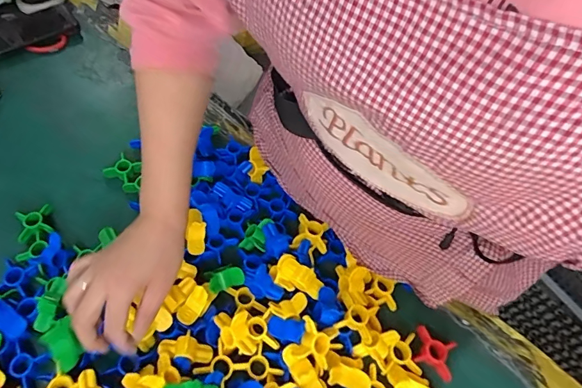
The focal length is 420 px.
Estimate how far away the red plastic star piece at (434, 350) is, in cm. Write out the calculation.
Endpoints: (418, 326), (449, 382)
Physical size ≈ 7.0 cm
Apparent size = √((449 − 418)² + (382 − 326)²) = 64 px
Distance from the camera = focal length × physical size ÷ apparent size = 420 × 7.0 ÷ 64 = 45.9 cm
